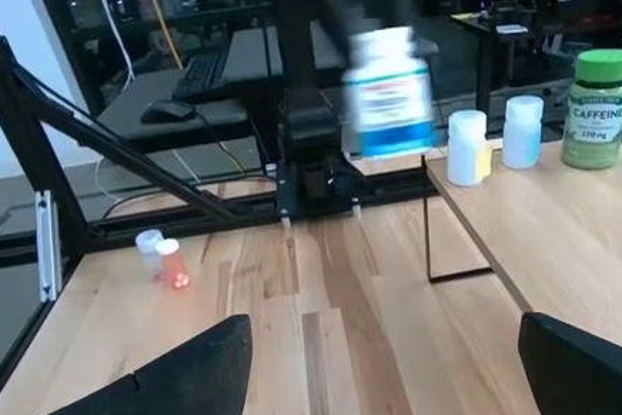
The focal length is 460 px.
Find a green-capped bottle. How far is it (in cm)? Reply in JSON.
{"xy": [602, 89], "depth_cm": 37.9}
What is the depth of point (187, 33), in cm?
324.6
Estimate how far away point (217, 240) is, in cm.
66.9
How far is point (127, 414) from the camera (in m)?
0.06
